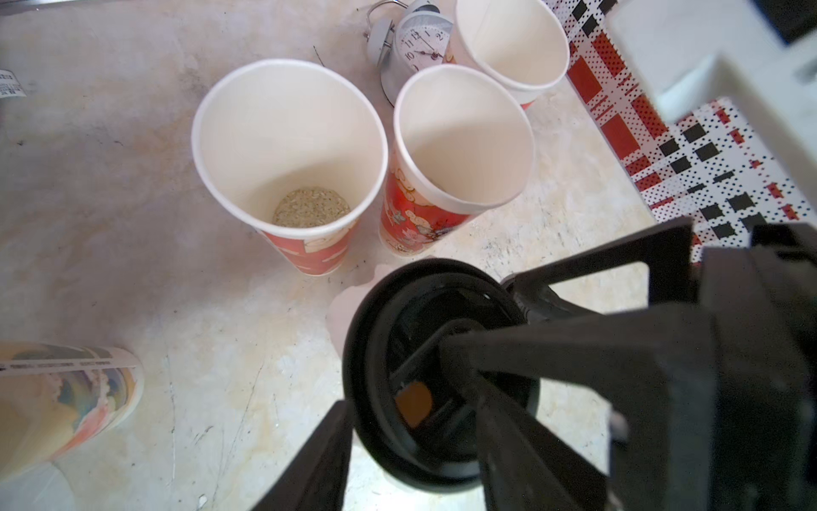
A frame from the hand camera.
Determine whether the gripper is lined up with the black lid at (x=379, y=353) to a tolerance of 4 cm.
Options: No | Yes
Yes
